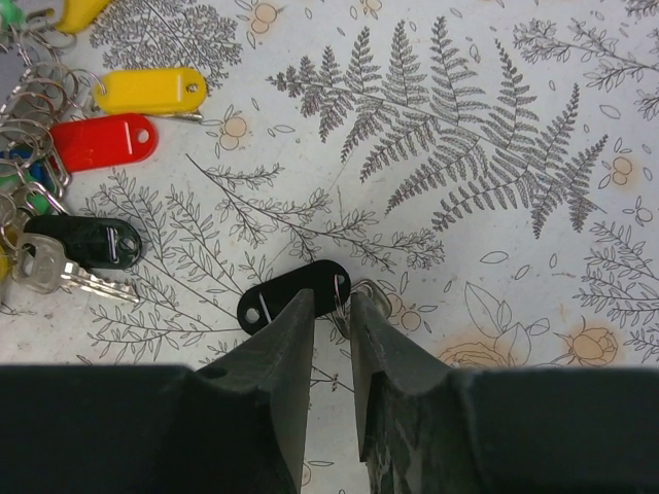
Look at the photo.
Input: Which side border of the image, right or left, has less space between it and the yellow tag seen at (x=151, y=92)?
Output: left
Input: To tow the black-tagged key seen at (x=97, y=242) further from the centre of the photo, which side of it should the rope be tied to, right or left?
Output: left
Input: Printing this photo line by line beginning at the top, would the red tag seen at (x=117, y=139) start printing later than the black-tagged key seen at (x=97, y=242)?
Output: no
